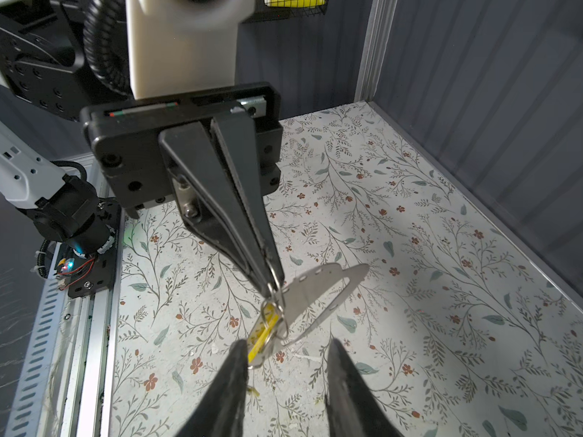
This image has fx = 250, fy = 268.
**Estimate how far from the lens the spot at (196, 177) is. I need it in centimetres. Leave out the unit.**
10.7

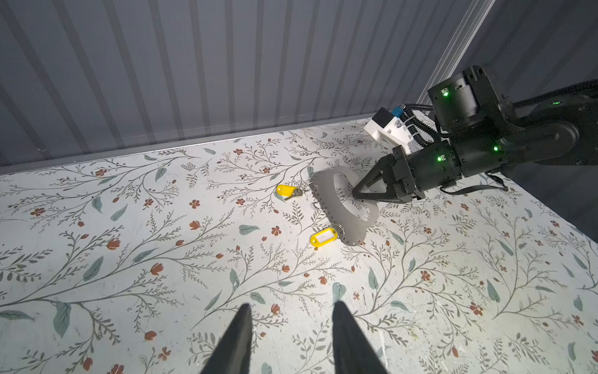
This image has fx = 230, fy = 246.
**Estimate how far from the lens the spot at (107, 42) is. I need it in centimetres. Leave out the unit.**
34.1

